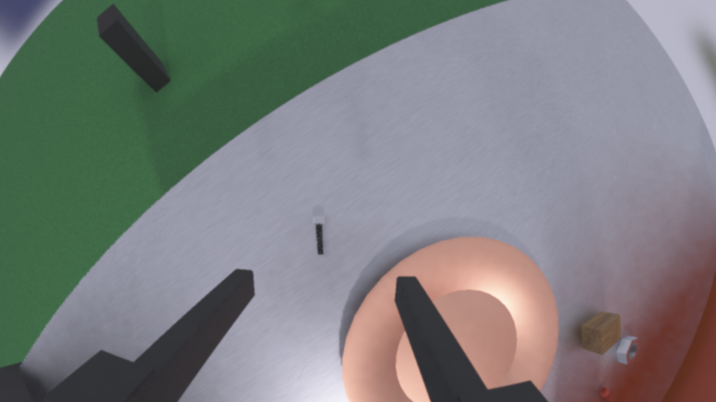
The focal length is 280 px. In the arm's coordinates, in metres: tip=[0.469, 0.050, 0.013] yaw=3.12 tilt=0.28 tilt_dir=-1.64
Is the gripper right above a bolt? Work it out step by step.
Bolt: at (319, 232)
Spot straight below the gripper: (330, 274)
Error right in the picture: about -0.010 m
Error up in the picture: about 0.033 m
Picture right, in the arm's axes = (cos(yaw), sin(yaw)) = (cos(3.12), sin(3.12)) = (-1.000, 0.022)
Picture up, in the arm's axes = (-sin(yaw), cos(yaw)) = (-0.022, -1.000)
Move = error right * picture right + error up * picture up = -0.010 * (-1.000, 0.022) + 0.033 * (-0.022, -1.000) = (0.009, -0.033) m
Goal = tip + move = (0.469, 0.050) + (0.009, -0.033) = (0.478, 0.017) m
Distance to move = sqrt(0.009^2 + (-0.033)^2) = 0.034 m
Lined up (within 0.02 m)? 0.034 >= 0.02, so no
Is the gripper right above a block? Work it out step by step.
Block: at (601, 332)
Spot straight below the gripper: (330, 274)
Error right in the picture: about 0.266 m
Error up in the picture: about -0.064 m
Picture right, in the arm's axes = (cos(yaw), sin(yaw)) = (cos(3.12), sin(3.12)) = (-1.000, 0.022)
Picture up, in the arm's axes = (-sin(yaw), cos(yaw)) = (-0.022, -1.000)
Move = error right * picture right + error up * picture up = 0.266 * (-1.000, 0.022) + (-0.064) * (-0.022, -1.000) = (-0.265, 0.070) m
Goal = tip + move = (0.469, 0.050) + (-0.265, 0.070) = (0.204, 0.120) m
Distance to move = sqrt((-0.265)^2 + 0.070^2) = 0.274 m
Lined up (within 0.02 m)? 0.274 >= 0.02, so no
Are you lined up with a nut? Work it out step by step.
Nut: at (626, 348)
Spot straight below the gripper: (330, 274)
Error right in the picture: about 0.357 m
Error up in the picture: about -0.105 m
Picture right, in the arm's axes = (cos(yaw), sin(yaw)) = (cos(3.12), sin(3.12)) = (-1.000, 0.022)
Picture up, in the arm's axes = (-sin(yaw), cos(yaw)) = (-0.022, -1.000)
Move = error right * picture right + error up * picture up = 0.357 * (-1.000, 0.022) + (-0.105) * (-0.022, -1.000) = (-0.355, 0.113) m
Goal = tip + move = (0.469, 0.050) + (-0.355, 0.113) = (0.114, 0.163) m
Distance to move = sqrt((-0.355)^2 + 0.113^2) = 0.373 m
Lined up (within 0.02 m)? 0.373 >= 0.02, so no
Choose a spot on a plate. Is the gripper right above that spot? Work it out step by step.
Plate: at (480, 314)
Spot straight below the gripper: (330, 274)
Error right in the picture: about 0.127 m
Error up in the picture: about -0.034 m
Picture right, in the arm's axes = (cos(yaw), sin(yaw)) = (cos(3.12), sin(3.12)) = (-1.000, 0.022)
Picture up, in the arm's axes = (-sin(yaw), cos(yaw)) = (-0.022, -1.000)
Move = error right * picture right + error up * picture up = 0.127 * (-1.000, 0.022) + (-0.034) * (-0.022, -1.000) = (-0.126, 0.037) m
Goal = tip + move = (0.469, 0.050) + (-0.126, 0.037) = (0.343, 0.087) m
Distance to move = sqrt((-0.126)^2 + 0.037^2) = 0.131 m
Lined up (within 0.02 m)? 0.131 >= 0.02, so no
